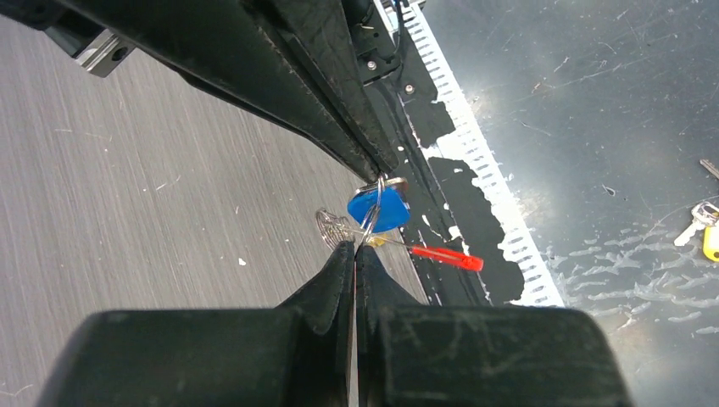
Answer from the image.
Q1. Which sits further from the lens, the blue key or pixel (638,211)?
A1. I'd go with pixel (638,211).

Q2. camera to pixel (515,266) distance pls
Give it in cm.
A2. The camera is 38.9 cm from pixel (515,266).

